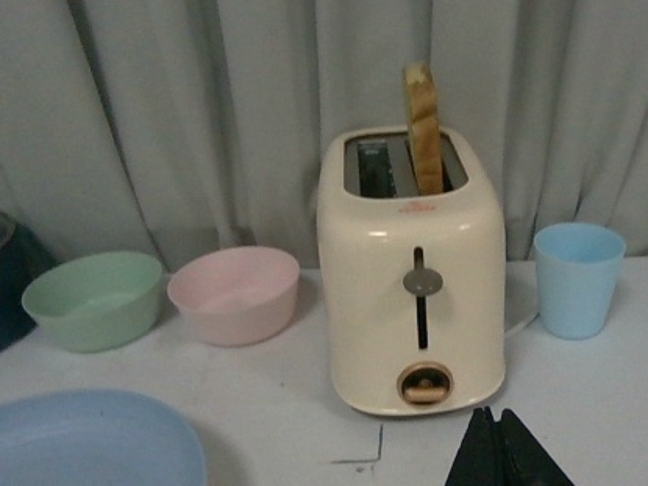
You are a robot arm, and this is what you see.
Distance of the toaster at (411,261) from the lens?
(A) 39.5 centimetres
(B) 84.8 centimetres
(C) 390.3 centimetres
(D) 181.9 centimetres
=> A
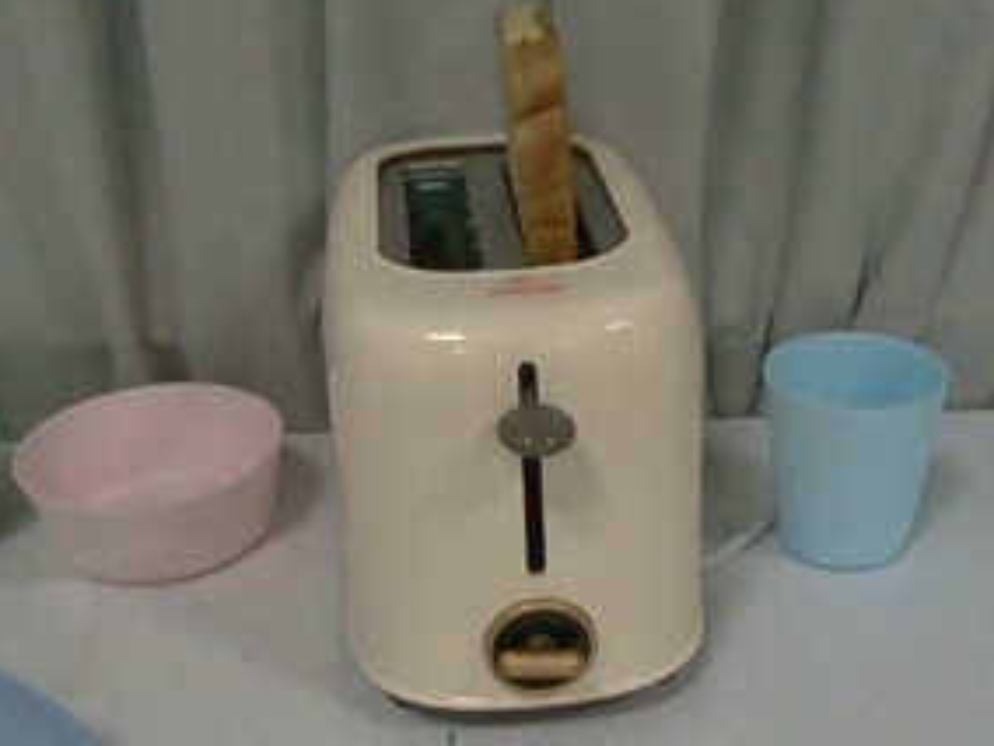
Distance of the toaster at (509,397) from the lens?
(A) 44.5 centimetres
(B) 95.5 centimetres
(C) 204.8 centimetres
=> A
